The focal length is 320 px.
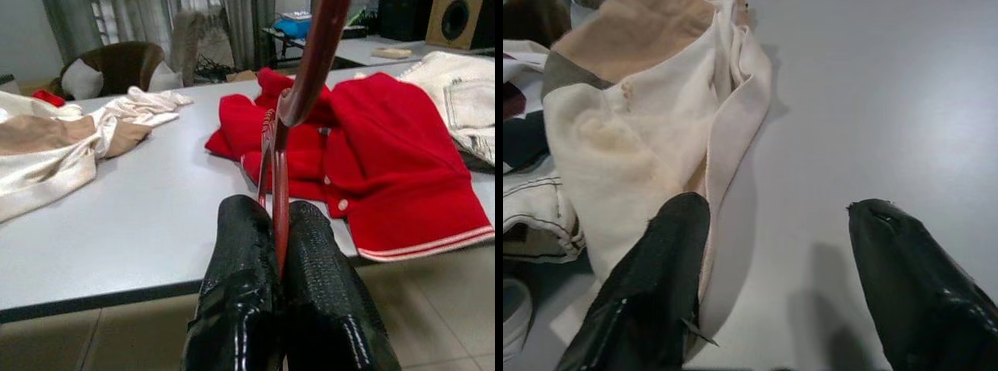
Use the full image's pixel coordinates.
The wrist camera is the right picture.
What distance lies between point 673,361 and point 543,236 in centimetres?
10.9

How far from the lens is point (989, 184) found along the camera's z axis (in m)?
0.14

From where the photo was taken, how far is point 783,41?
287 millimetres

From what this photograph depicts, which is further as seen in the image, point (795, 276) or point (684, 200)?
point (795, 276)

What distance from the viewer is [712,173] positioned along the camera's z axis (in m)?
0.17

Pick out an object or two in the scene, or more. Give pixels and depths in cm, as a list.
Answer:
- cream garment (650, 154): 16.2 cm

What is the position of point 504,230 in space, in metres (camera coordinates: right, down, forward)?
(-0.101, 0.019, 0.130)

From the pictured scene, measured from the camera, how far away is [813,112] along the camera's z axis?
0.684ft

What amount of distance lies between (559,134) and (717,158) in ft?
0.26

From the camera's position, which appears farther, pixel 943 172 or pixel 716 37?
pixel 716 37

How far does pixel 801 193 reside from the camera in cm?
16.7

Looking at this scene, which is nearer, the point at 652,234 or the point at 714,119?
the point at 652,234

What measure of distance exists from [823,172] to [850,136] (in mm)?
31

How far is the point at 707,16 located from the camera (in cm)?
25.7

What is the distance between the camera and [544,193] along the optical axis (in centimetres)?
14.8

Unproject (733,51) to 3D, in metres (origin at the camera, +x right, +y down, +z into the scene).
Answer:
(-0.013, -0.101, 0.239)

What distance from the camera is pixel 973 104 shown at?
0.553ft

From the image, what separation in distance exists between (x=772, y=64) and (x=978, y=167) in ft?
0.58
